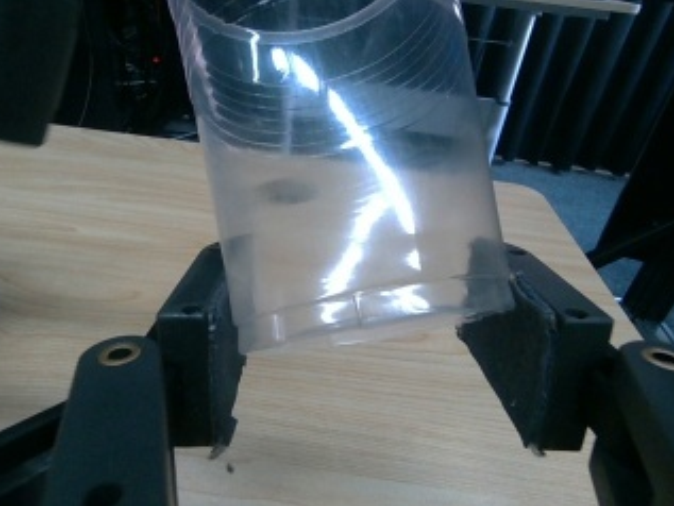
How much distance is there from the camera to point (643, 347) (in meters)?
0.07

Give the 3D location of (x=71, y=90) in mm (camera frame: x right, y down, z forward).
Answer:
(-819, -501, 1371)

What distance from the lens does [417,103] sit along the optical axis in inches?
2.96

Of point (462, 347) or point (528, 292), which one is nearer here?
point (528, 292)

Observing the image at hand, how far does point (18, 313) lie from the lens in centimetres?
24.8

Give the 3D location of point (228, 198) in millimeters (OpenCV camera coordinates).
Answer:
(-19, -9, 79)

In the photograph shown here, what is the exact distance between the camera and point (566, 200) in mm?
1890

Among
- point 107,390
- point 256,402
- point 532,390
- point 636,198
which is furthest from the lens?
point 636,198

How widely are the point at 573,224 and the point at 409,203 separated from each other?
186.0cm

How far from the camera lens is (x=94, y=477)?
46 millimetres

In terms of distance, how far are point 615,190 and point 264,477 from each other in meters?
2.25

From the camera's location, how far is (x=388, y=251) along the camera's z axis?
0.07 meters

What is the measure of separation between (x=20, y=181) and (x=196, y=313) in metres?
0.39

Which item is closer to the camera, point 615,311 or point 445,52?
point 445,52

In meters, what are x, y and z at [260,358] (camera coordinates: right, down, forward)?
(-0.041, 0.057, 0.246)

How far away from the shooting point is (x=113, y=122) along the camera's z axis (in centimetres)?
151.4

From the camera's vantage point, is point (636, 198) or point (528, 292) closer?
point (528, 292)

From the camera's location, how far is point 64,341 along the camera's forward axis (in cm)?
23.7

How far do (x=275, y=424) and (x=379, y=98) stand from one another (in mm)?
178

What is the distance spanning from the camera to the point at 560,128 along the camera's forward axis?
6.770ft

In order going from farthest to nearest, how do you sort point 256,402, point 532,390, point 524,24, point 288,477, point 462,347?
point 524,24
point 462,347
point 256,402
point 288,477
point 532,390

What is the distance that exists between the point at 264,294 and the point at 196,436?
2.6 cm

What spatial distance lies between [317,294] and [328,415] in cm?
16.3
